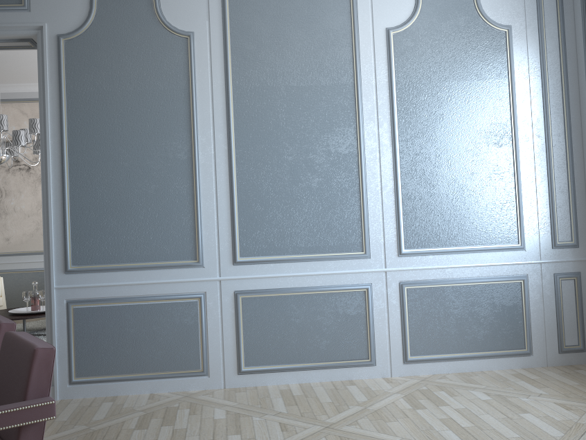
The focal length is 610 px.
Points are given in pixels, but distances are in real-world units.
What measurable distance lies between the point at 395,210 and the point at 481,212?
549 millimetres

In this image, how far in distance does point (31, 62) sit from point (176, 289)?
12.3 ft

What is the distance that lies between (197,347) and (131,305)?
0.46m

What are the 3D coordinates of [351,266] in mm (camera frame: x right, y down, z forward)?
(361, 286, 3829)

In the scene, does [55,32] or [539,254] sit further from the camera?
[539,254]

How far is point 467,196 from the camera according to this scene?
392 cm

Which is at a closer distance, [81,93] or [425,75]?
[81,93]

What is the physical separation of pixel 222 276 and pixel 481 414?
163 cm

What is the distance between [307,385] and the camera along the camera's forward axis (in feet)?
12.3

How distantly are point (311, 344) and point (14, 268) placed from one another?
469cm

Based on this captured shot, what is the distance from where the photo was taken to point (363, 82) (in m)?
3.85

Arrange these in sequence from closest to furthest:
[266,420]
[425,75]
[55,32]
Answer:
[266,420] → [55,32] → [425,75]

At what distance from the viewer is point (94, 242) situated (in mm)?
3648

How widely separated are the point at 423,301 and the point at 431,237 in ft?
1.33

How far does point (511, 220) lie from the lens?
156 inches

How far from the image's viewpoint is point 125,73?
368cm

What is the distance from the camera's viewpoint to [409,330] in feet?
12.7

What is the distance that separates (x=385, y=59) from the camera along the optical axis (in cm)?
387

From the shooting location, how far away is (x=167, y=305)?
3.70 meters

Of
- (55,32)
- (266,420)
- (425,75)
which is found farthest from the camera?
(425,75)

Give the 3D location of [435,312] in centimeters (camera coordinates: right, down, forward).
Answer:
(89, 58, 389)

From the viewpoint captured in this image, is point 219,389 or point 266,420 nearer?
point 266,420

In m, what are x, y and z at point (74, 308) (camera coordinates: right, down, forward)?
(-1.30, 0.52, 3.63)
